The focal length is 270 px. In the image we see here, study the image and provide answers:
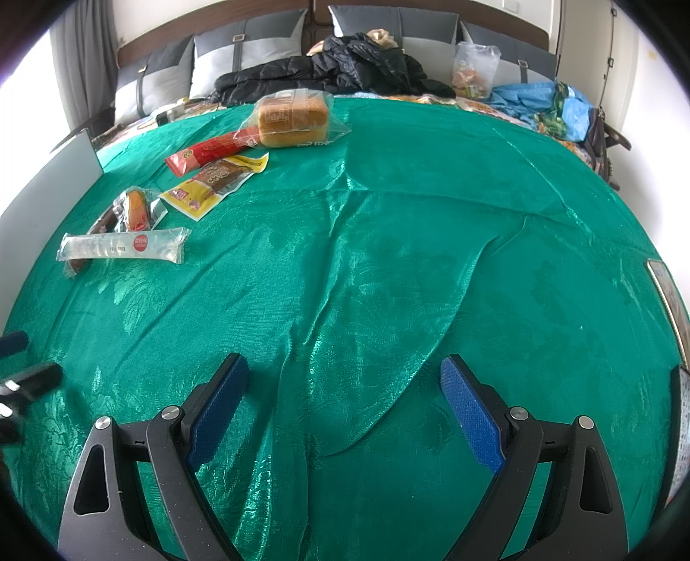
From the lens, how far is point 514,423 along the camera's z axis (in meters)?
0.06

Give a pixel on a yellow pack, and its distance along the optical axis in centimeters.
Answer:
(211,184), 20.8 centimeters

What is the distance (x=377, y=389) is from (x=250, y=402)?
57 mm

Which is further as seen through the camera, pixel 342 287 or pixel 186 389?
pixel 342 287

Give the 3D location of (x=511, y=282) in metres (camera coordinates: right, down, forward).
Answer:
(0.108, -0.002, 0.144)

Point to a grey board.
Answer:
(48, 172)

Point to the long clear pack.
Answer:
[123,248]

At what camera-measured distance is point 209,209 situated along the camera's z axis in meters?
0.20

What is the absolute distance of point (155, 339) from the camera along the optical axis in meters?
0.12

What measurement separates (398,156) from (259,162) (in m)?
0.14

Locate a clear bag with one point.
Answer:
[293, 116]

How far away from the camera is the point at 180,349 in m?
0.12

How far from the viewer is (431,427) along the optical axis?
9.9cm

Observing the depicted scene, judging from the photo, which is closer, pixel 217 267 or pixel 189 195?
pixel 217 267

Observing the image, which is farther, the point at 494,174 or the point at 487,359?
the point at 494,174

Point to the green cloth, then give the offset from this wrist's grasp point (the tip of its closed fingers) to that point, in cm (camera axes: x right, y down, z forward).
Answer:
(388, 259), offset (2.7, -5.2, 2.7)

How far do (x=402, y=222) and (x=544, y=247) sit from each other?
121 millimetres

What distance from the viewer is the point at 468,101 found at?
0.76 metres

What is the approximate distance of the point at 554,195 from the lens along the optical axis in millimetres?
219

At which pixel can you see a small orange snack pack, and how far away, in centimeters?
[135,212], 18.0 centimeters

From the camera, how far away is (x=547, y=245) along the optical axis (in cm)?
16.6

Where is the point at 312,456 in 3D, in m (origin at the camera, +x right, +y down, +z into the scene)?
(-0.012, 0.070, 0.093)
